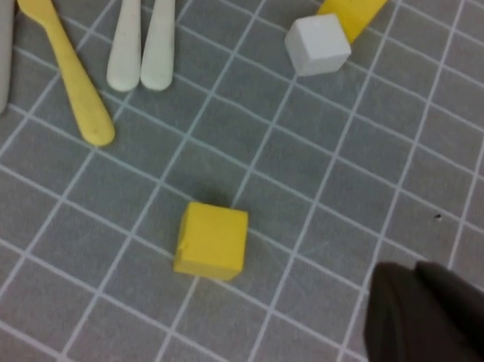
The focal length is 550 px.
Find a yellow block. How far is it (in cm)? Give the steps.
Pixel: (212, 240)
Edge pixels: (205, 277), (219, 207)
Span in the image = sqrt((219 - 205)**2 + (277 - 207)**2) = 71 px
Physical span ~ 4.4 cm
Depth = focal length * physical span / span in the image = 550 * 4.4 / 71 = 34.1 cm
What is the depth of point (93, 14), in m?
0.40
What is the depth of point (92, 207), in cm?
34.8
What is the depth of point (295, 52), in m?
0.41
